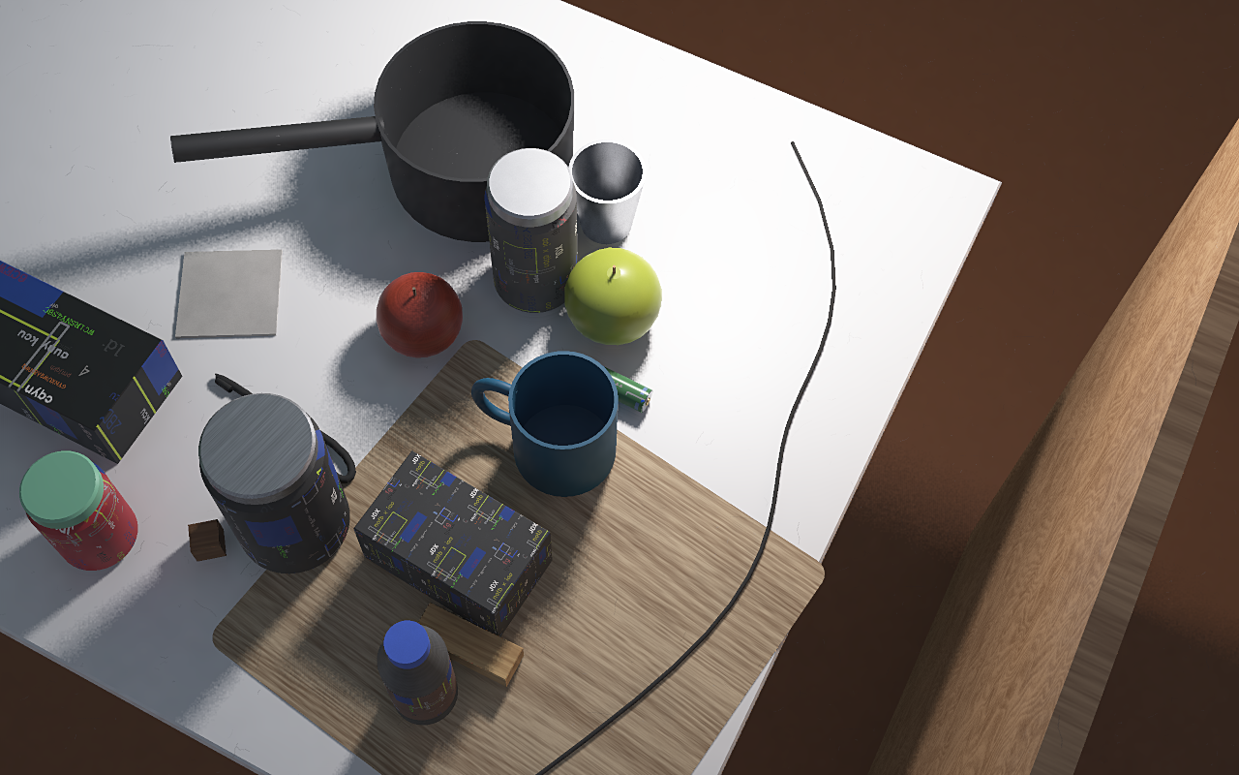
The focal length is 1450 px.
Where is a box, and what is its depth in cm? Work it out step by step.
Pixel: (454, 543)
Edges: (378, 496), (531, 590)
Apparent size = sqrt((531 - 378)**2 + (590 - 496)**2) = 180 px
Actual size ~ 13.6 cm
Depth = focal length * actual size / apparent size = 1450 * 13.6 / 180 = 109.6 cm
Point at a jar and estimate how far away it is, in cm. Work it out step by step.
Pixel: (78, 511)
Edges: (47, 539), (110, 480)
Apparent size = sqrt((110 - 47)**2 + (539 - 480)**2) = 86 px
Actual size ~ 6.0 cm
Depth = focal length * actual size / apparent size = 1450 * 6.0 / 86 = 101.2 cm
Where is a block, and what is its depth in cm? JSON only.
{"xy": [206, 540], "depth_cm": 112.4}
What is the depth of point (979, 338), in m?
2.073
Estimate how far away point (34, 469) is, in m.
1.063
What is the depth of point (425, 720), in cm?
107.2
